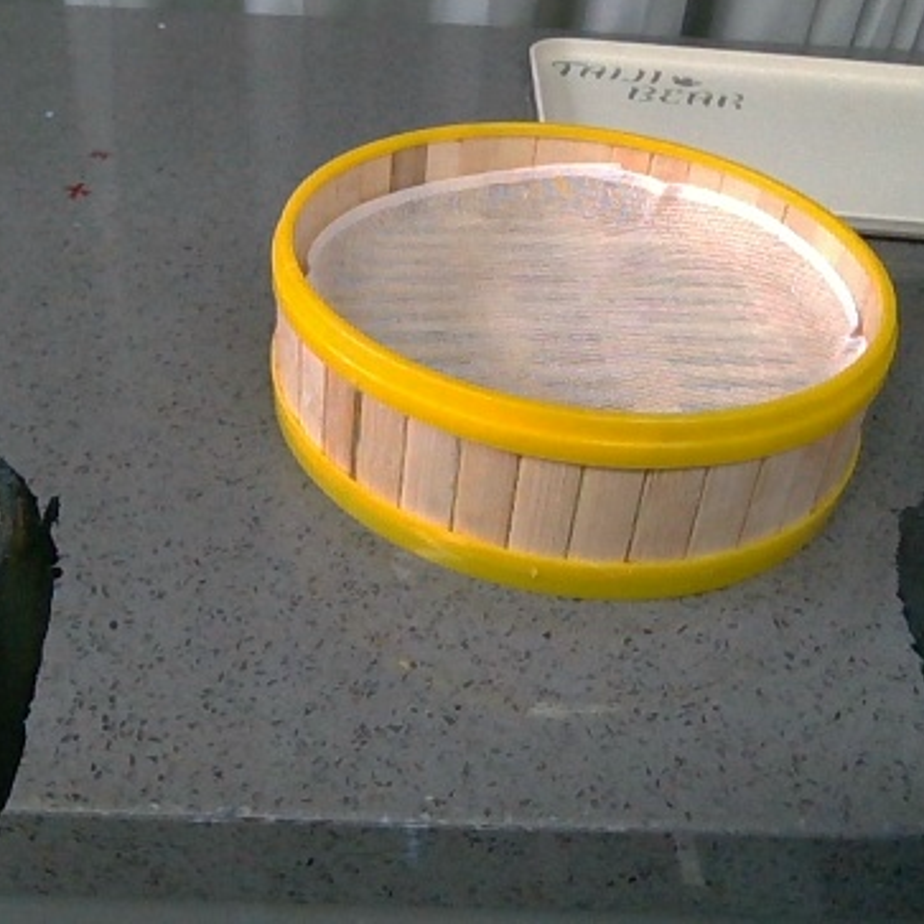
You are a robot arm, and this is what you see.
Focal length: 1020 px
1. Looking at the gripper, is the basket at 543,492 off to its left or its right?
Pretty sure it's right.
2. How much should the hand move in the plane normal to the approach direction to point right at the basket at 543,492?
It's 3.9 centimeters to the right and 11.4 centimeters down.
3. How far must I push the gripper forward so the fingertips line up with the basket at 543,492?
Approximately 14.8 centimeters.
